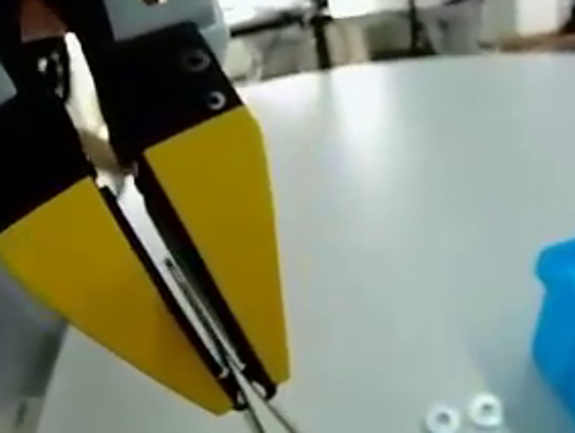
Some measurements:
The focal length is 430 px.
depth order point x=94, y=350 vs point x=391, y=192 - farther:
point x=391, y=192
camera depth of point x=261, y=301:
7 cm
foreground pick, point x=157, y=249 vs point x=490, y=151:
point x=157, y=249
point x=376, y=151 vs point x=330, y=220 nearer:
point x=330, y=220
